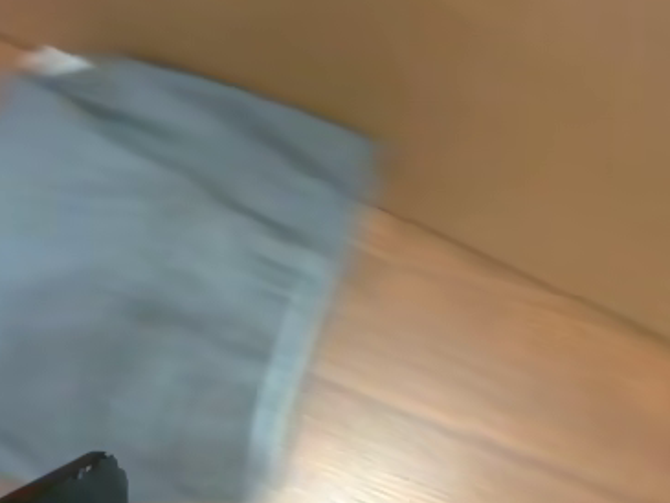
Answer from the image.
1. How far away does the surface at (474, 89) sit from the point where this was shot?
36.7 centimeters
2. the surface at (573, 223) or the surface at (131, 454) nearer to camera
The surface at (131, 454)
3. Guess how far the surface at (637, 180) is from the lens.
38.1 centimeters
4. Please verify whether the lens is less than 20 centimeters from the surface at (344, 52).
No
